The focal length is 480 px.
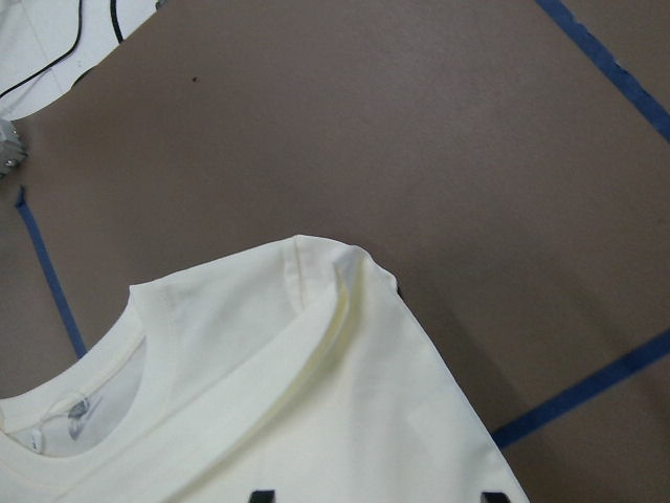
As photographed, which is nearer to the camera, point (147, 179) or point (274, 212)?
point (274, 212)

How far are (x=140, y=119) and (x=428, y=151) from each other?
23.0 centimetres

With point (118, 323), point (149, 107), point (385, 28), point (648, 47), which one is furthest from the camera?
point (149, 107)

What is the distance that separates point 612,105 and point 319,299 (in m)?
0.20

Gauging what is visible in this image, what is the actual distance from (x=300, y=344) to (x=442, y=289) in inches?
3.71

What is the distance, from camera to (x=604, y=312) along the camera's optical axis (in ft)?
0.84

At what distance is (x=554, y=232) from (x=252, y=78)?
231mm

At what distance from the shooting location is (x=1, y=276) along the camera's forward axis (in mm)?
405

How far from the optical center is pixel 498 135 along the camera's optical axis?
289mm

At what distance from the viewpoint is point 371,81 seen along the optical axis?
1.056ft

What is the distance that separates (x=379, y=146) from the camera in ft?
1.03

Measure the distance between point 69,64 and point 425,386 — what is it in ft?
1.81

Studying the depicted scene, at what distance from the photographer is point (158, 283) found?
350mm

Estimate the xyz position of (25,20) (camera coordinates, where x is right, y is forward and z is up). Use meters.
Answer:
(-0.390, 0.604, 0.288)

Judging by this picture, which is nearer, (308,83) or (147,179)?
(308,83)

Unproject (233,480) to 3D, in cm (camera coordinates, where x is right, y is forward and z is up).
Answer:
(-6.5, 30.5, -14.5)

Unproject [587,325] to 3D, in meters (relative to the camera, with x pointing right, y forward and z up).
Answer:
(0.134, 0.258, -0.040)

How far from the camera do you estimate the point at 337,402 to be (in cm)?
28.8

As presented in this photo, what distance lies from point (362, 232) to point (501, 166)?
0.302 ft

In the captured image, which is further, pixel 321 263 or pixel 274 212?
pixel 274 212

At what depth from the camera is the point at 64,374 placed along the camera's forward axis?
36.6 cm

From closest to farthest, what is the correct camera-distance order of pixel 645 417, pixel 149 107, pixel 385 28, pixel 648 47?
pixel 645 417 < pixel 648 47 < pixel 385 28 < pixel 149 107

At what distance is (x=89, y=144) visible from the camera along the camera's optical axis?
1.296 feet
